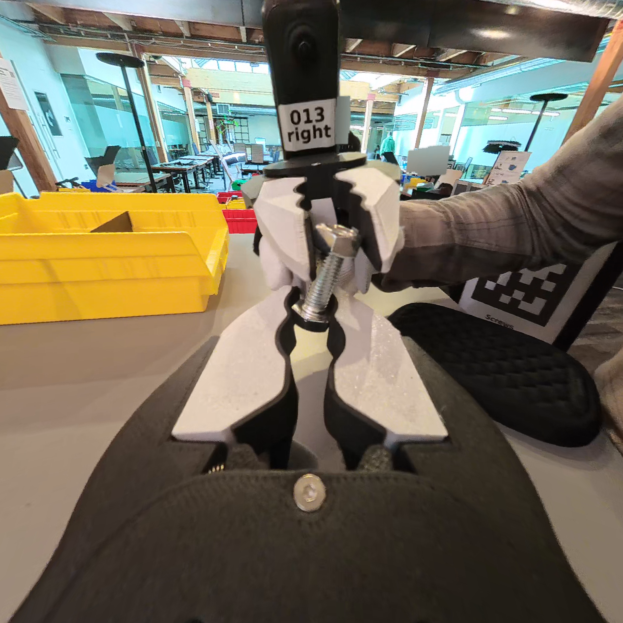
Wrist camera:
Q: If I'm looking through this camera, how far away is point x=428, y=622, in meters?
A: About 0.036 meters from the camera.
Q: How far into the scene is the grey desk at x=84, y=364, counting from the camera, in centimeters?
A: 24.3 centimeters.
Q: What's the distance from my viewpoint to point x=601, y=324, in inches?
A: Close to 84.2 inches.
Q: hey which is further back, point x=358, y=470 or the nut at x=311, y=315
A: It would be the nut at x=311, y=315.
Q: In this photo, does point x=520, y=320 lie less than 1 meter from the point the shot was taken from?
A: Yes
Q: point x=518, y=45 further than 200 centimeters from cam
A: Yes
